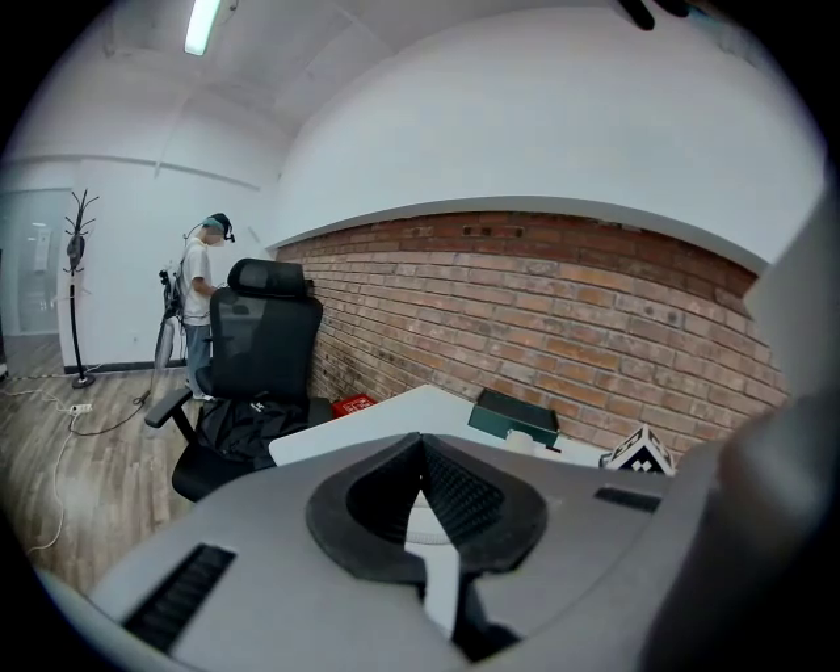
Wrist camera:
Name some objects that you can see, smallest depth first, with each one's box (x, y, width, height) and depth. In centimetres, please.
- dark green box: [469, 388, 90, 58], 51.1 cm
- black office chair: [146, 259, 186, 242], 76.6 cm
- red box: [332, 394, 45, 23], 94.5 cm

